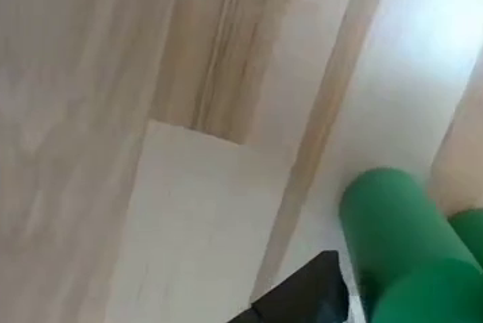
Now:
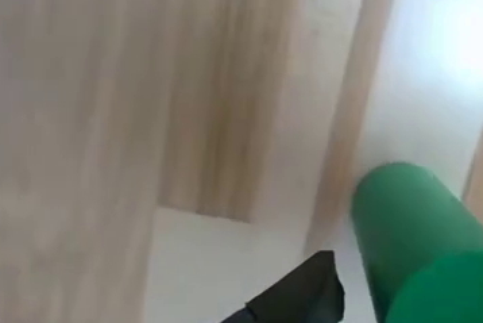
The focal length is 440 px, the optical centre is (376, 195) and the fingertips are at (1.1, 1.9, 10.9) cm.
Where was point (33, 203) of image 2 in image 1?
[22, 95]
